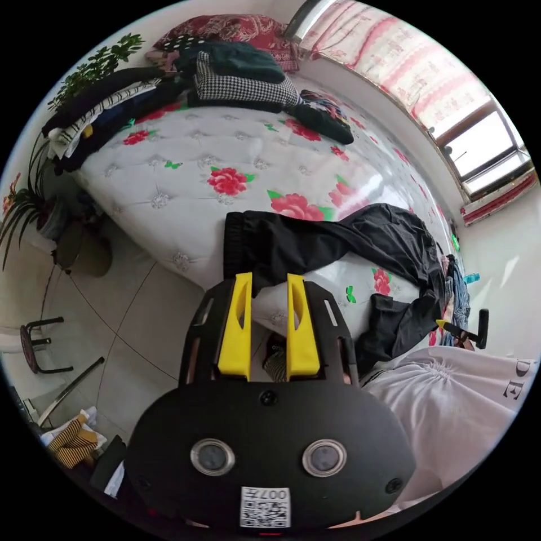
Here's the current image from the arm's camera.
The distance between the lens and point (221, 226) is 22.3 cm.
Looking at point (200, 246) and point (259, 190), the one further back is point (259, 190).
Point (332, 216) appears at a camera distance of 30.3 cm.
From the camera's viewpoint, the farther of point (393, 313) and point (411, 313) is point (411, 313).
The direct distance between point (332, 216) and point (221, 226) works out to 22.2 cm.
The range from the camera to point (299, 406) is 4.3 cm.
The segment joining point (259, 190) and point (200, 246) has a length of 14.6 cm.
